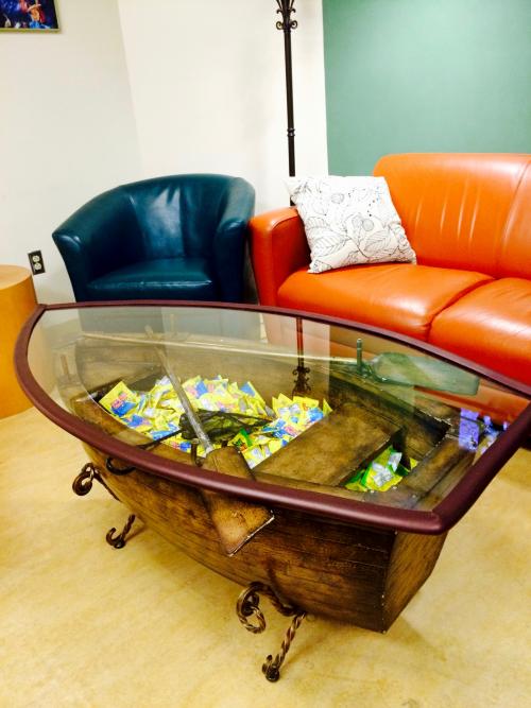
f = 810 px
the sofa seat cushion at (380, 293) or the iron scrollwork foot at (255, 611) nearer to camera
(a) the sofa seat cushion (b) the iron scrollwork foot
(b)
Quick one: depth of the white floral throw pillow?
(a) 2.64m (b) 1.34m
(a)
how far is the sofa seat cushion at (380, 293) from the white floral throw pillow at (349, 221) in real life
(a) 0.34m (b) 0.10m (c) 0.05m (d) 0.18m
(a)
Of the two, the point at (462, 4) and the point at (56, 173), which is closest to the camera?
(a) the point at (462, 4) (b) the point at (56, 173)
(a)
